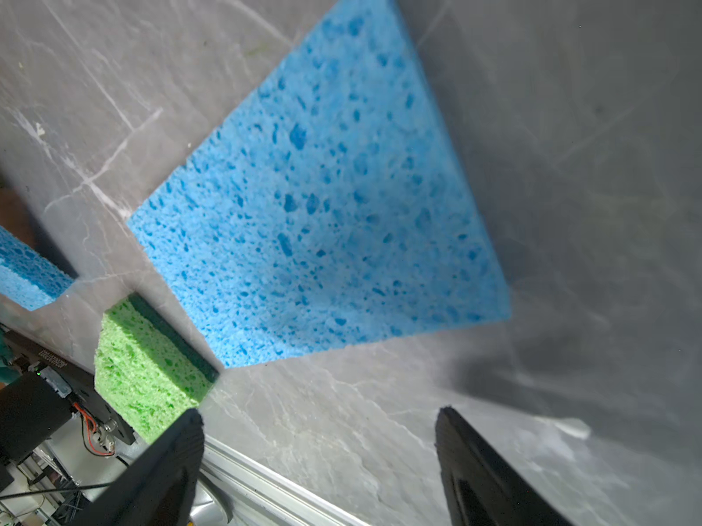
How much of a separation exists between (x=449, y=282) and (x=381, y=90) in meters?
0.045

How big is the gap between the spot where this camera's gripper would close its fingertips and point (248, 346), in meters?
0.041

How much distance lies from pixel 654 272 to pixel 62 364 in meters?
0.417

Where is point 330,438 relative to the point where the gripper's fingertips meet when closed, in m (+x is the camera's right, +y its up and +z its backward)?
(0.001, -0.034, -0.055)

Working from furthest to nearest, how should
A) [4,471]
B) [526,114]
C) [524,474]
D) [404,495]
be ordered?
[4,471]
[404,495]
[524,474]
[526,114]

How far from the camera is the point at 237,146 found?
0.080 m

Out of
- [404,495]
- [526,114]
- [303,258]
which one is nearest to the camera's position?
[526,114]

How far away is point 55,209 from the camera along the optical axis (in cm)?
15.5

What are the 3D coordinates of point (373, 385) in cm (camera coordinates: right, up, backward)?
(0.8, -4.5, -12.0)

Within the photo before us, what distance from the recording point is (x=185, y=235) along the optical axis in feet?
0.337

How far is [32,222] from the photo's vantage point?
0.171 metres

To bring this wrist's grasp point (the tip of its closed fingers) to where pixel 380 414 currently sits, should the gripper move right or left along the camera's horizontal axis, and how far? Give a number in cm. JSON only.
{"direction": "right", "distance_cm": 2.3}

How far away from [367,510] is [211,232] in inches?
6.49

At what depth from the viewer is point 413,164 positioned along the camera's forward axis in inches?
2.66

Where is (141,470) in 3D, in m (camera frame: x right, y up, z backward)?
(-0.049, -0.045, -0.064)

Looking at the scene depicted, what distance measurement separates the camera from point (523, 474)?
0.115m

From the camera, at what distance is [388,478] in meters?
0.147

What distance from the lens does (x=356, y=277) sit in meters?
0.085

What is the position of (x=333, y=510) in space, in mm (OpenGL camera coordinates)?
(-12, -143, -185)

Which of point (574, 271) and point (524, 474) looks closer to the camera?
point (574, 271)

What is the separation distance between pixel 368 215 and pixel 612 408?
0.282 feet

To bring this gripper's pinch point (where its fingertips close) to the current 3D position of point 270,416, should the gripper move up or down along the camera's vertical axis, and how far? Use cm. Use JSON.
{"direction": "down", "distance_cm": 3.3}

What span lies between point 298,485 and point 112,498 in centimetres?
15.6

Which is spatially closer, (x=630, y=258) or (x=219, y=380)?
(x=630, y=258)

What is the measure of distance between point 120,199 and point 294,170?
0.357 feet

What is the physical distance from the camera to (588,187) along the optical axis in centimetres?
7.1

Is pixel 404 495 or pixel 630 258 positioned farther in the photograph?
pixel 404 495
